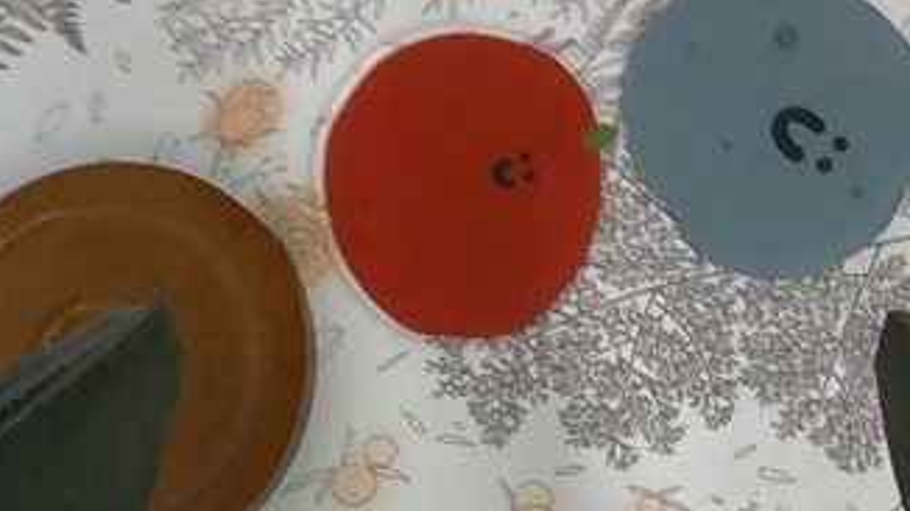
The distance from the camera to the red coaster at (461, 135) is 33.2 cm.
The real width of the grey-blue coaster at (774, 79) is roughly 8.5 cm.
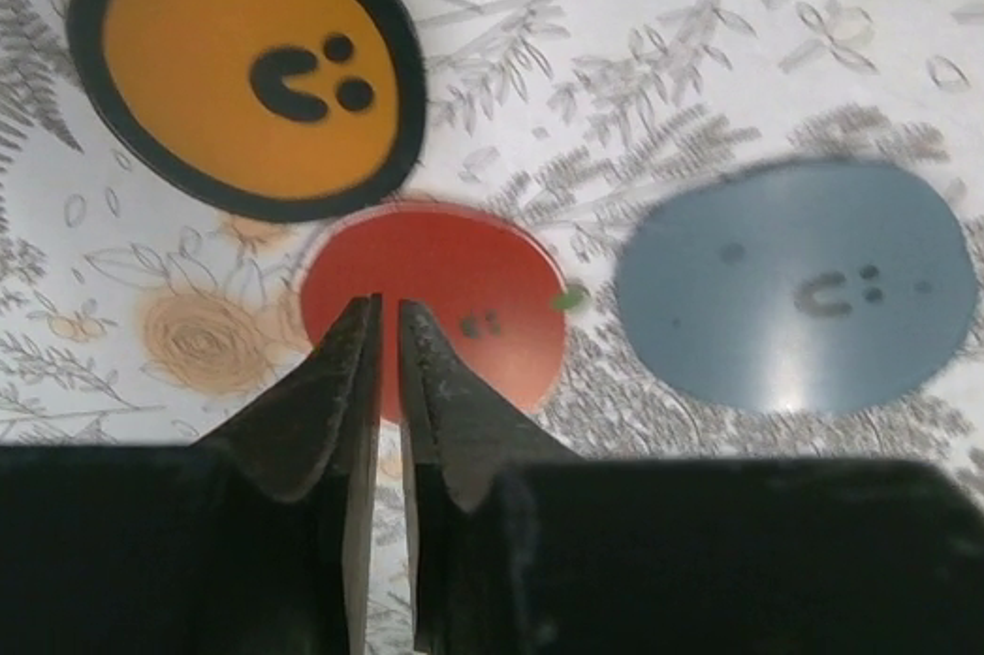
The distance from the camera to the grey-blue coaster at (796, 277) is 20.6 cm.
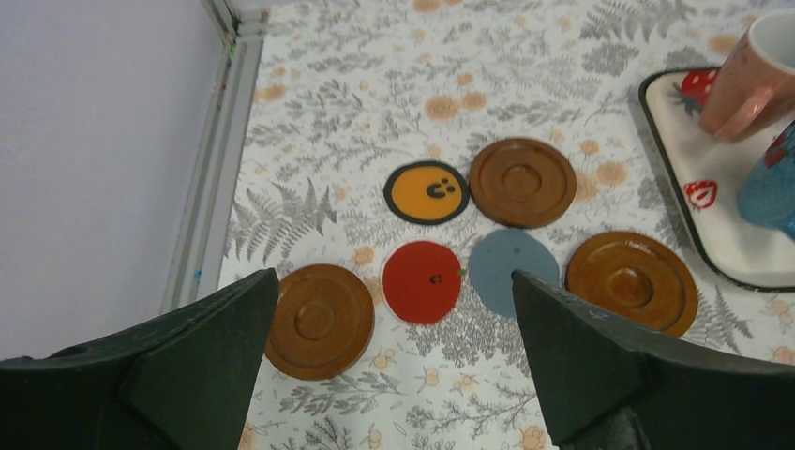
The distance from the camera to the red coaster at (423, 272) is 39.6 cm.
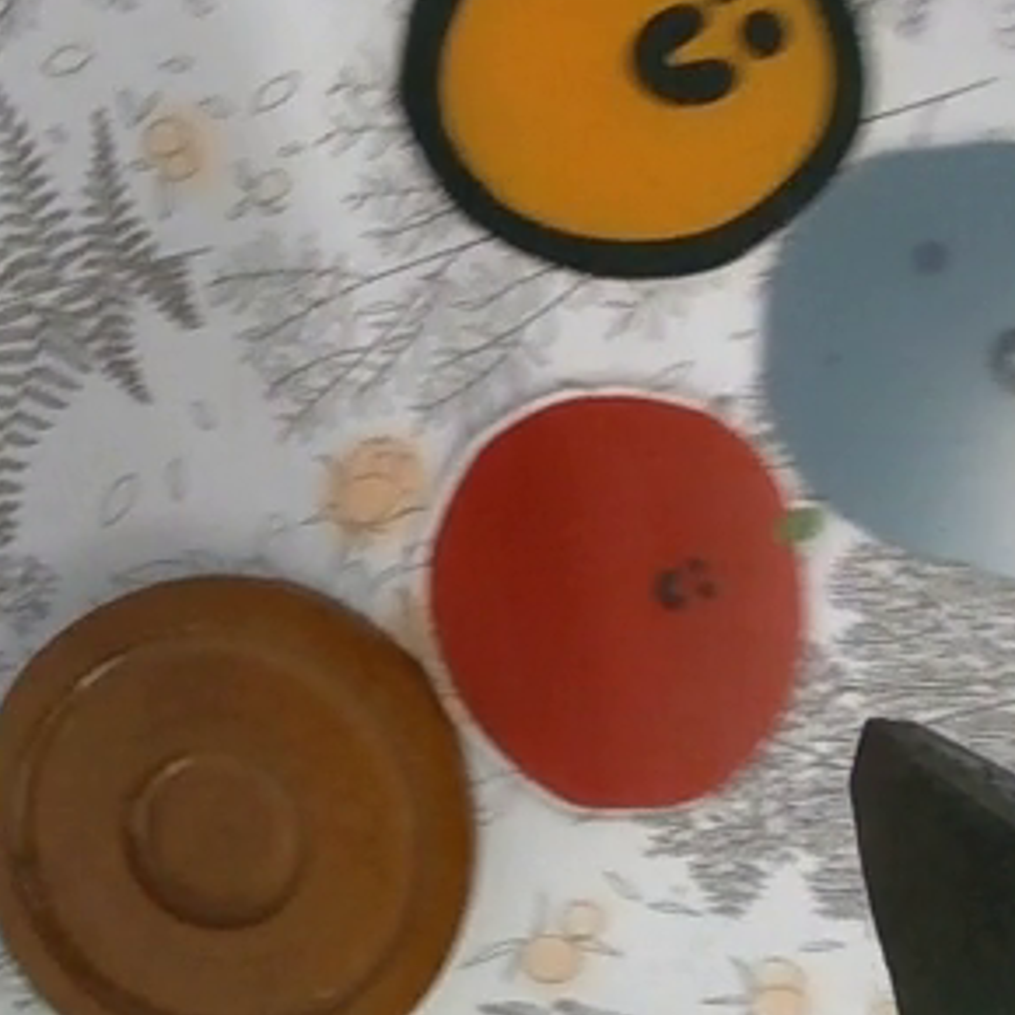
The distance from the camera to the red coaster at (614, 554) is 30.7 cm.
